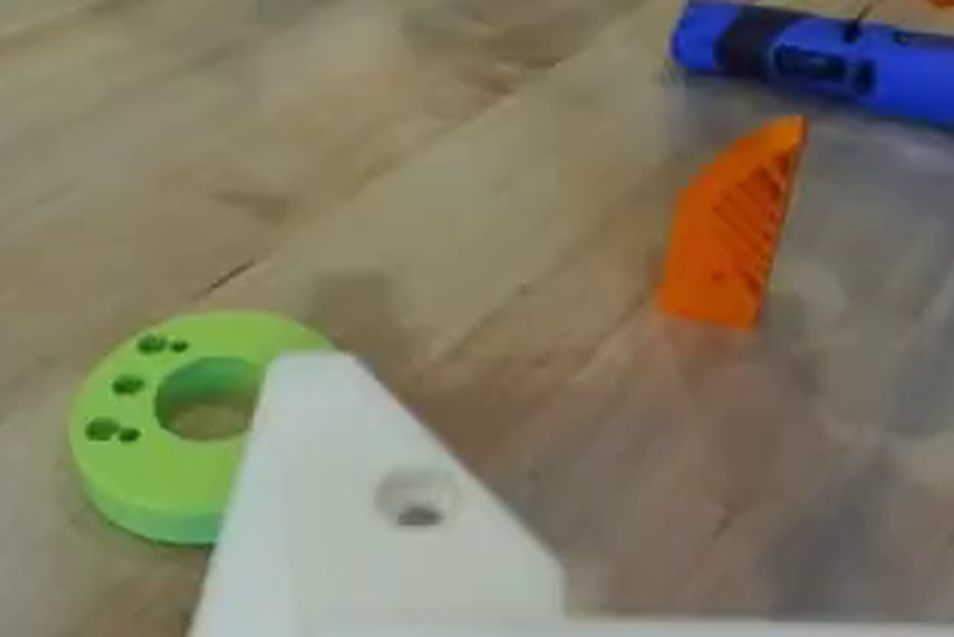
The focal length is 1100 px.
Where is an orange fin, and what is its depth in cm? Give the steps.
Pixel: (726, 236)
Opposite edges: (681, 202), (780, 227)
Size in pixels = √((780 − 681)² + (227 − 202)²) = 102 px
Actual size ≈ 3.7 cm
Depth = focal length × actual size / size in pixels = 1100 × 3.7 / 102 = 39.9 cm
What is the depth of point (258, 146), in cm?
50.0
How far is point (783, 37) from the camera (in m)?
0.557
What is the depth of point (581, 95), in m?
0.560
